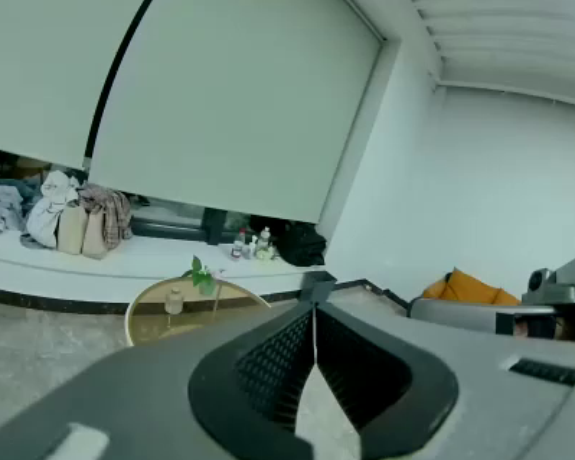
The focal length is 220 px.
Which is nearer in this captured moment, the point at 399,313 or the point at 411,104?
the point at 411,104

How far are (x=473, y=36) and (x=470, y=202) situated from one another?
172.3cm

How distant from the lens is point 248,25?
0.973m

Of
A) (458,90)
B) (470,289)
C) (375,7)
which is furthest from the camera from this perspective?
(458,90)

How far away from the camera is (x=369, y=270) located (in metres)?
2.595

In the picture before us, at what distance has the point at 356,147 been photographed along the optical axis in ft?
5.729

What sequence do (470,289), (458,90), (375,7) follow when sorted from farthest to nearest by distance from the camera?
(458,90), (470,289), (375,7)

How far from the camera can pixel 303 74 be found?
51.26 inches

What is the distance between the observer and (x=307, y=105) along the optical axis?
1.441 meters

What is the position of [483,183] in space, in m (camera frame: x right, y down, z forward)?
(2.038, -0.422, 1.710)

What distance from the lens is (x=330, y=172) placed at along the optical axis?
184.3cm

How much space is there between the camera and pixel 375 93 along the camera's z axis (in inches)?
63.28

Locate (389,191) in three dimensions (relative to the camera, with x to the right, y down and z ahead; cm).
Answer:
(110.5, -40.6, 216.7)

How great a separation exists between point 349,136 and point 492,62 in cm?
189.9

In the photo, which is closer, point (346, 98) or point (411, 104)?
point (346, 98)

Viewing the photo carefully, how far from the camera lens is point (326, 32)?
1.219 m

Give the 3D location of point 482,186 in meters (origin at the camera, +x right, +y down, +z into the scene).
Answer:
(2.025, -0.393, 1.724)

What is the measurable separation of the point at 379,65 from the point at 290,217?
1.654m

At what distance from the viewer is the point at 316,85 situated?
4.578ft

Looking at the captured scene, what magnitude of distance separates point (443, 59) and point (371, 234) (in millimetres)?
2322

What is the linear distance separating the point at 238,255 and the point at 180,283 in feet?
1.713

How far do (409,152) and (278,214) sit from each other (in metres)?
1.691

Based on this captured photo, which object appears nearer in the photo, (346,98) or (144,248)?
(144,248)
